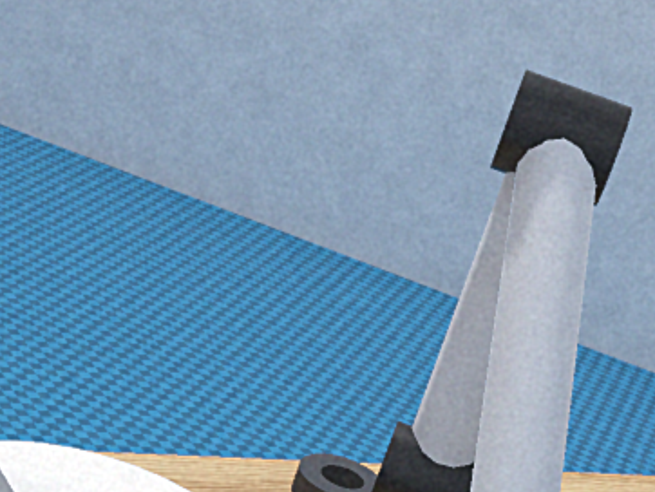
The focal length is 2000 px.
Operator: Estimate depth: point (x=527, y=84).
A) 1.19 m B) 0.75 m
Robot: A
Operator: How far is point (x=87, y=433) from me, looking through this camera?
A) 1.01 m B) 1.72 m C) 2.93 m D) 0.60 m
Robot: C
Operator: closer to camera: point (x=31, y=429) or point (x=37, y=463)?
A) point (x=37, y=463) B) point (x=31, y=429)
Robot: A
